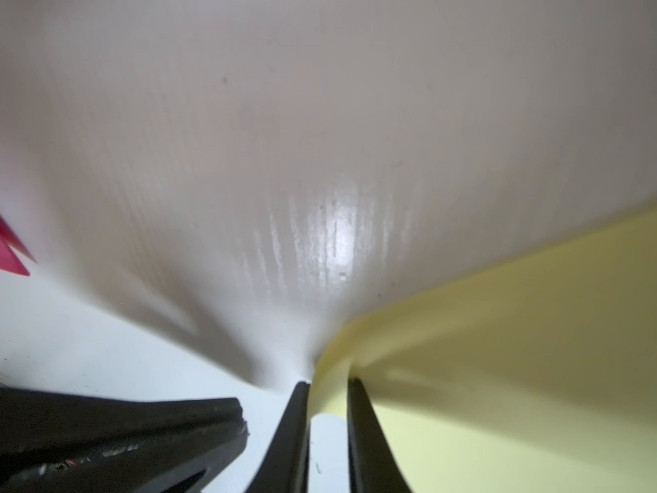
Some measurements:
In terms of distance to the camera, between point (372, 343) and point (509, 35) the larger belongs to point (372, 343).
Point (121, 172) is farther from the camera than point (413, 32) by 0.031 m.
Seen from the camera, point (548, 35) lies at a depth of 0.041 m.
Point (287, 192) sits 0.066 m from the camera.
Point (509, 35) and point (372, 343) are 0.070 m apart.
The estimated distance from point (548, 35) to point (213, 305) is 0.106 m.
